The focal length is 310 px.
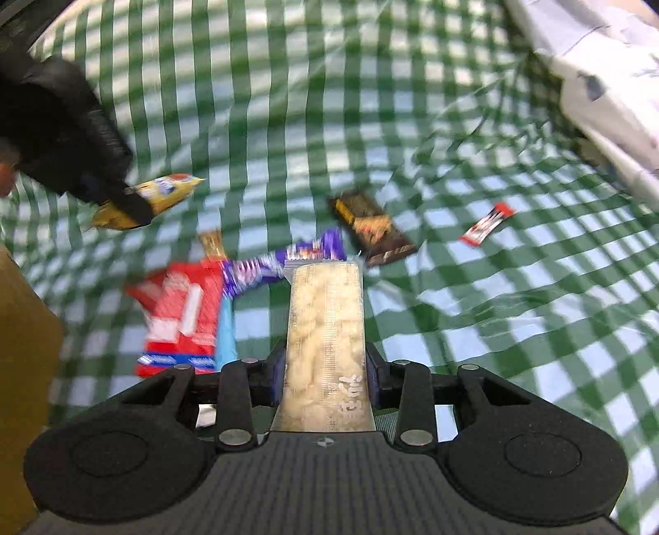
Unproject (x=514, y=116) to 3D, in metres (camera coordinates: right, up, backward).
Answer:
(0.359, 0.304, -0.453)

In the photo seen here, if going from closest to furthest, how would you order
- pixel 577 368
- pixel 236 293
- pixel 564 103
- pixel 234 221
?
pixel 577 368 → pixel 236 293 → pixel 234 221 → pixel 564 103

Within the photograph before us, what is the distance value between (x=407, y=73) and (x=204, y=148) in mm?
343

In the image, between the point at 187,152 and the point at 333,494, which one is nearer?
the point at 333,494

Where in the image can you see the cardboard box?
(21, 371)

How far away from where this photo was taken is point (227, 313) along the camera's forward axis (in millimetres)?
261

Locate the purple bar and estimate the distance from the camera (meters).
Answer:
(272, 264), 0.279 meters

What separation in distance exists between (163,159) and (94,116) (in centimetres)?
36.1

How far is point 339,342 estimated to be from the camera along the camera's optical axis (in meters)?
0.13

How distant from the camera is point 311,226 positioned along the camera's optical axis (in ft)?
1.09

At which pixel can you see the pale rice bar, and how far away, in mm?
(325,329), 136 mm

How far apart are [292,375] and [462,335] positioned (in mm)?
155

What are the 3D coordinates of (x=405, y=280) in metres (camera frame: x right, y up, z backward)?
(0.069, -0.004, -0.268)

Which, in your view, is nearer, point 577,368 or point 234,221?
point 577,368

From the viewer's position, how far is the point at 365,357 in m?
0.12

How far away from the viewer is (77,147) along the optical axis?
104 mm

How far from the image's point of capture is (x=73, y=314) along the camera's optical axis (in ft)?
0.92

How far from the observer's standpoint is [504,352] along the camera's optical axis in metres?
0.20

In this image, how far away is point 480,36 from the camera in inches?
15.49

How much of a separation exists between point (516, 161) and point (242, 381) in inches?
20.07
